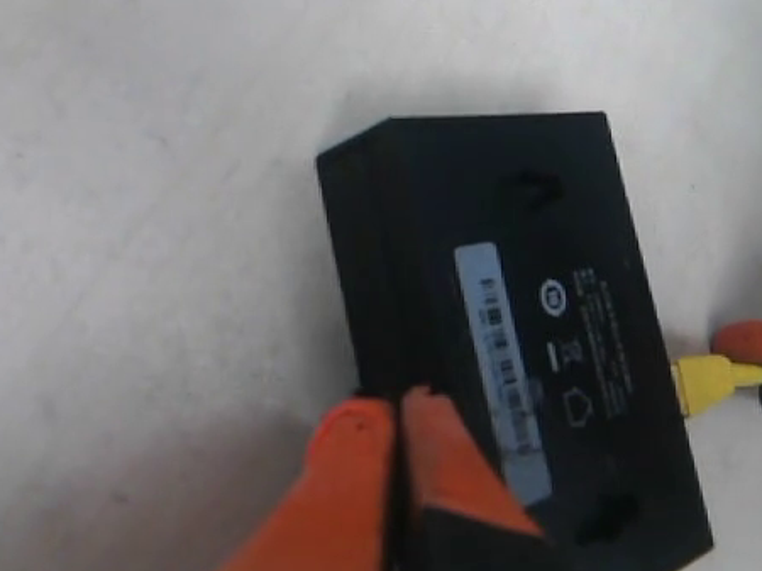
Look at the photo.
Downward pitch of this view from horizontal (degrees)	52
